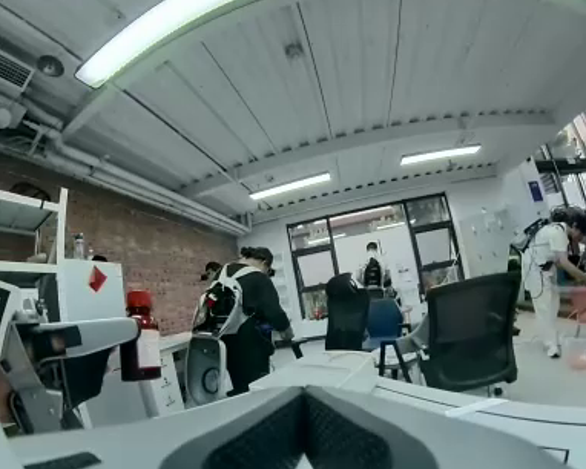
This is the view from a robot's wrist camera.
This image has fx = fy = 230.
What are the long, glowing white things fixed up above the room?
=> Ceiling lights
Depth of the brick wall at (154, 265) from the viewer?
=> roughly 2.7 m
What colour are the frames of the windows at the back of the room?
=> The window frames are black.
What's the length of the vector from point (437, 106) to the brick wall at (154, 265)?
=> roughly 4.0 m
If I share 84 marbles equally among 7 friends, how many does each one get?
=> Each friend gets 12 marbles.
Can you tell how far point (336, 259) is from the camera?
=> roughly 4.5 m
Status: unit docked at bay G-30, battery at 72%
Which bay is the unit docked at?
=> Bay G-30
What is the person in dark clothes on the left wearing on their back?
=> They are wearing a white and black backpack-like harness on their back.
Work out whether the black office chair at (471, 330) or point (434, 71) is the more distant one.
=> point (434, 71)
